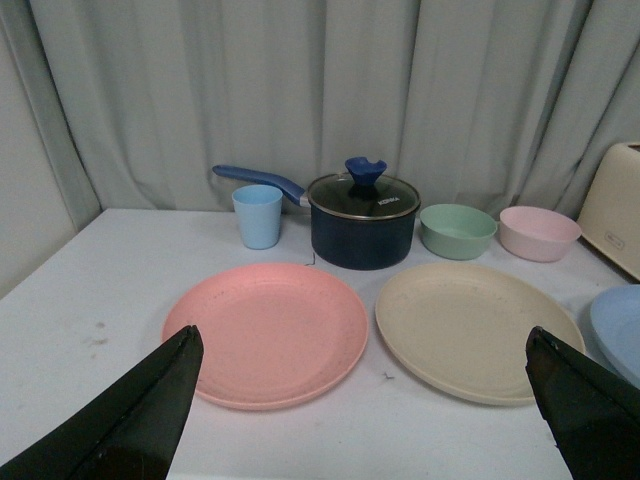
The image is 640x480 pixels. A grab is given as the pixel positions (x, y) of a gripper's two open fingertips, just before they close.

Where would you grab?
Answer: [[471, 233], [496, 236]]

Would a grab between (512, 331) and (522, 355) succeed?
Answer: No

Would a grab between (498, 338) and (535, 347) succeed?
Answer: Yes

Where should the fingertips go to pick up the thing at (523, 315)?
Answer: [[500, 341], [529, 350]]

